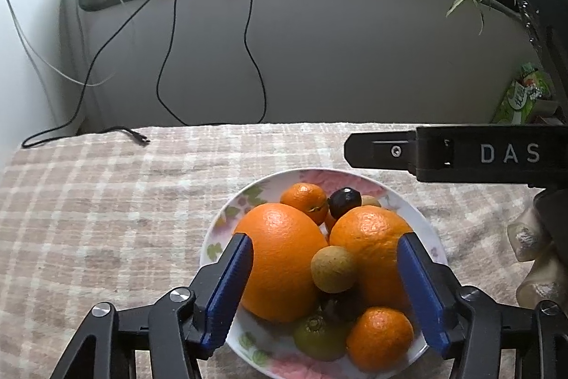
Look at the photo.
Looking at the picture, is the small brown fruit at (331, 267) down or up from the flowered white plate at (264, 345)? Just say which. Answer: Up
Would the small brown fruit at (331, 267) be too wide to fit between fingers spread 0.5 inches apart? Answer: Yes
